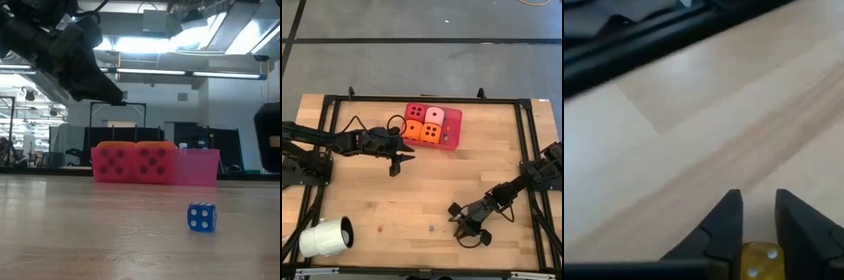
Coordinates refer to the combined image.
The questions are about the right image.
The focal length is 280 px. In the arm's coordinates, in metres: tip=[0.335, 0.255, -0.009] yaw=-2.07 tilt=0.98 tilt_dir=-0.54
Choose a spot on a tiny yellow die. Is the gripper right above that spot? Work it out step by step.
Tiny yellow die: pixel (759, 262)
Going straight down, the gripper lands at: (760, 207)
Error right in the picture: about -0.003 m
Error up in the picture: about -0.023 m
Picture right, in the arm's axes = (cos(yaw), sin(yaw)) = (cos(-2.07), sin(-2.07)) = (-0.479, -0.878)
Picture up, in the arm's axes = (-sin(yaw), cos(yaw)) = (0.878, -0.479)
Move = error right * picture right + error up * picture up = -0.003 * (-0.479, -0.878) + (-0.023) * (0.878, -0.479) = (-0.019, 0.014) m
New position = tip + move = (0.335, 0.255) + (-0.019, 0.014) = (0.316, 0.269) m
Distance to move = sqrt((-0.019)^2 + 0.014^2) = 0.024 m
Lined up (within 0.02 m)? 0.024 >= 0.02, so no
